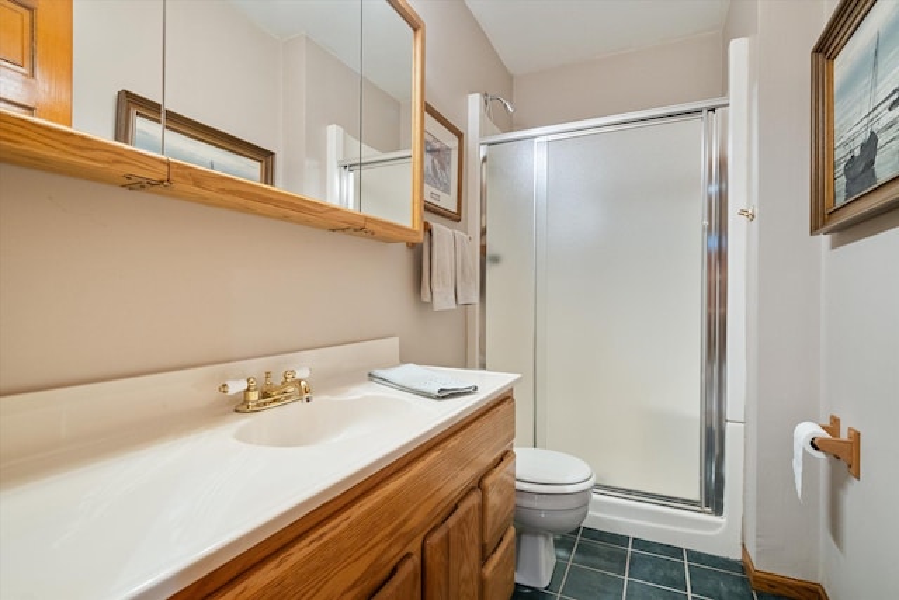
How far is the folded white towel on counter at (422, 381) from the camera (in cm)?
113.8
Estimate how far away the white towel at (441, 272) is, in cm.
160.3
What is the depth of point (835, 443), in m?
1.127
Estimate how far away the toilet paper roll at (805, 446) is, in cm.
122.9
